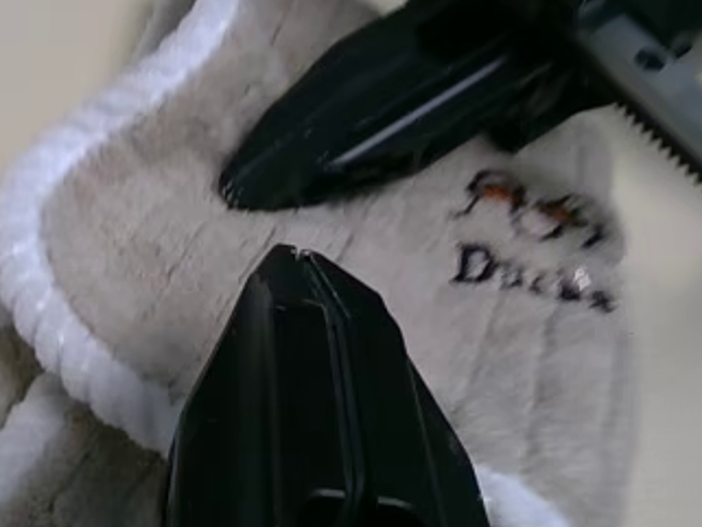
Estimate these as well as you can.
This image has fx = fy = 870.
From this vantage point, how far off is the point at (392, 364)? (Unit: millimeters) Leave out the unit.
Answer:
103
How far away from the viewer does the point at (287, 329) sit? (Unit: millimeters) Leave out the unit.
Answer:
102
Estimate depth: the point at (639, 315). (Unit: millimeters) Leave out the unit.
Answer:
271
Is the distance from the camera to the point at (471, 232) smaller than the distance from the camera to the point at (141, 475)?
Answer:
no
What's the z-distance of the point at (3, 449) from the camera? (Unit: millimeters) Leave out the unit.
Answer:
158
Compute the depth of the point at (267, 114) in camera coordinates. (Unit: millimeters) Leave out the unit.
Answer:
212
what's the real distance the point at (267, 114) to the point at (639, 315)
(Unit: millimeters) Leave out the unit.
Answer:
132
